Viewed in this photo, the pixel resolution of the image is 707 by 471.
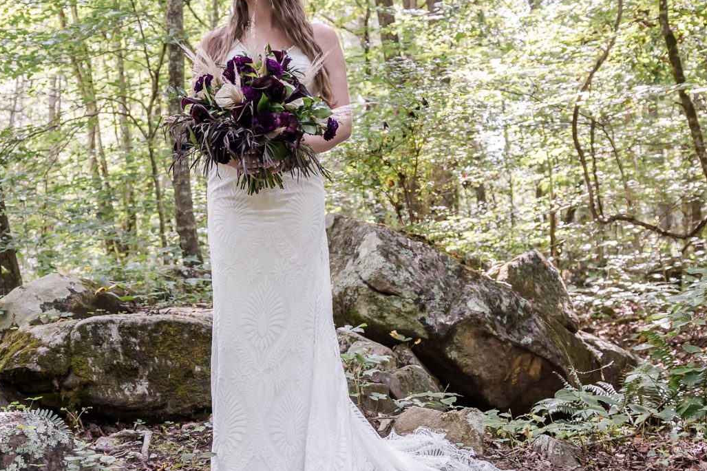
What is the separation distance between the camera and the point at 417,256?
7276 millimetres

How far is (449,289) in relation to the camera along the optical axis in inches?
282

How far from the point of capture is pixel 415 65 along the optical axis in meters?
11.3

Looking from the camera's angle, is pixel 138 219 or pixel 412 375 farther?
pixel 138 219

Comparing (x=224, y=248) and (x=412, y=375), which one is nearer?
(x=224, y=248)

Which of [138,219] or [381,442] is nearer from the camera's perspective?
[381,442]

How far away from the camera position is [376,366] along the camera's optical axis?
6.04m

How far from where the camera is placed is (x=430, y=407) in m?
5.86

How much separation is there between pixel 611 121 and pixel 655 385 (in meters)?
8.51

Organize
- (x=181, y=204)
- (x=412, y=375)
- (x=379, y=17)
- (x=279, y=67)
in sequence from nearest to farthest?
(x=279, y=67)
(x=412, y=375)
(x=181, y=204)
(x=379, y=17)

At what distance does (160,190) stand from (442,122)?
15.5ft

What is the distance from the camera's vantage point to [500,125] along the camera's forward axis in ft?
40.1

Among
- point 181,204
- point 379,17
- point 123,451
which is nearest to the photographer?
point 123,451

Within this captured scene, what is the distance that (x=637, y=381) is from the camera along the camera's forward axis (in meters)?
5.81

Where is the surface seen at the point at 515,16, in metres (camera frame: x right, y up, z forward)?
(2.78, 3.85, 13.35)

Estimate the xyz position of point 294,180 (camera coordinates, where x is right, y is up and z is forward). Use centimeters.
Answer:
(-34, 31, 411)

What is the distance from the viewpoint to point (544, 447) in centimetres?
538

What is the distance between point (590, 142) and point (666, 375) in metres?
7.32

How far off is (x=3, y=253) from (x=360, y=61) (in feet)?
22.2

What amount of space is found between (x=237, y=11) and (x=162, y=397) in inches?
117

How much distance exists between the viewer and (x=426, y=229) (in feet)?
36.7

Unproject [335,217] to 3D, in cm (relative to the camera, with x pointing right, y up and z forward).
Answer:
(-22, 19, 780)

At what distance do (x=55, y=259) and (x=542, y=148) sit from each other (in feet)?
26.6
